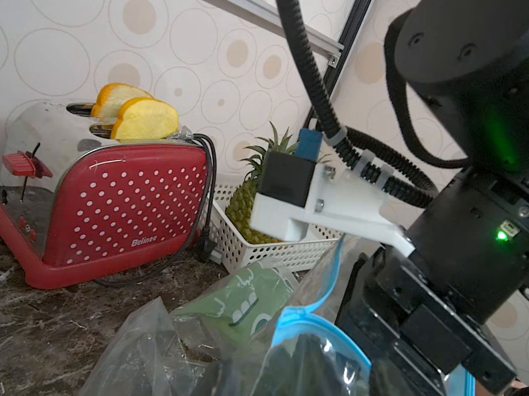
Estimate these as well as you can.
- How far past the fingertips, in the pointing direction, is the red toaster?
- 12.3 in
- For the next grasp on the red toaster, shift left or shift right?
- left
